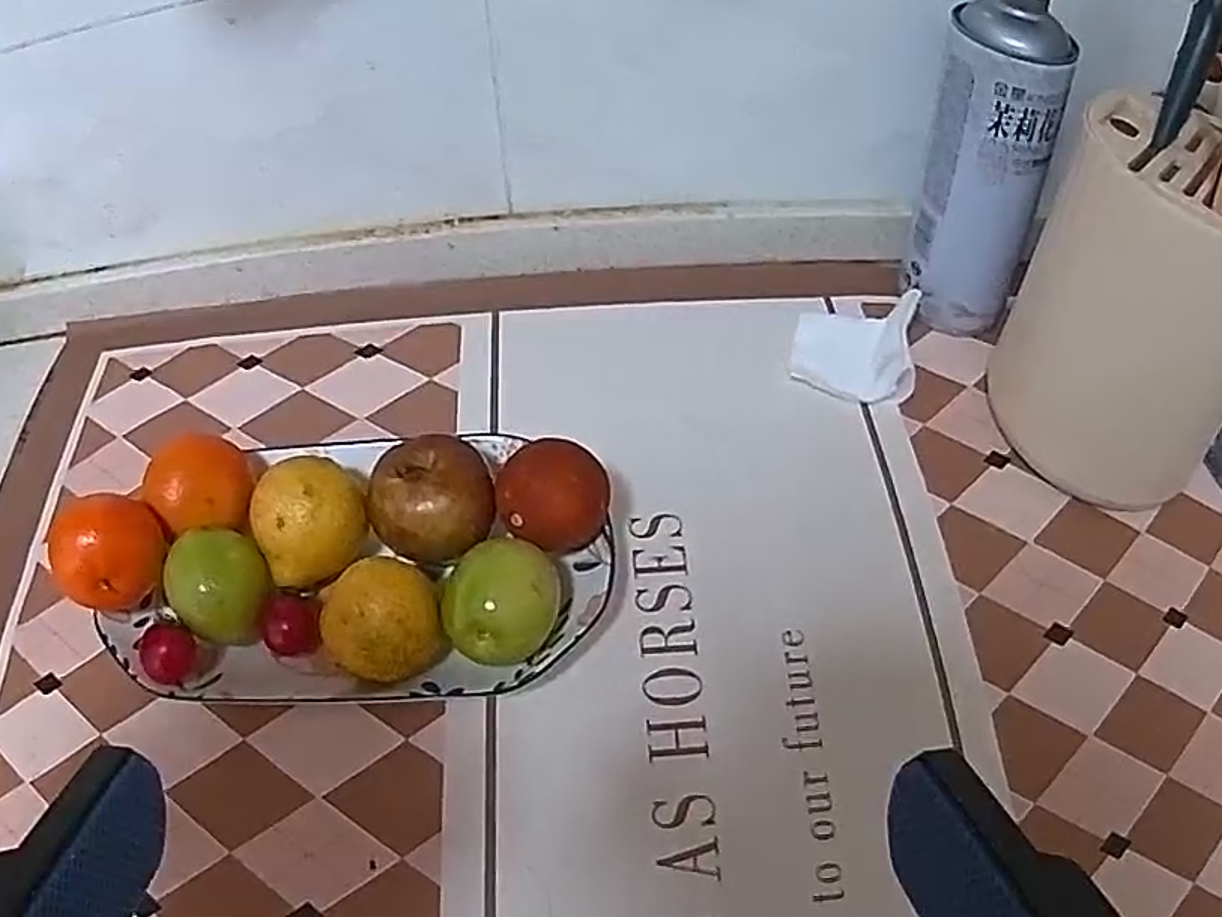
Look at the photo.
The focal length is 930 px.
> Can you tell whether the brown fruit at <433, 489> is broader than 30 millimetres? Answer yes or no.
yes
